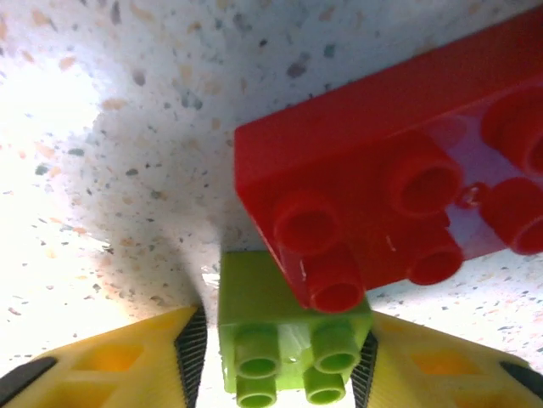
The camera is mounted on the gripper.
Point x=356, y=127 has a depth from the camera of 4.5 cm.
Relative to the camera, point x=495, y=385 sits at a depth of 5.5 cm.
From point x=75, y=235 to point x=230, y=281 it is 3.5 cm.
Measured in 3D, the distance from point x=495, y=385 to point x=70, y=167 is 8.4 cm.
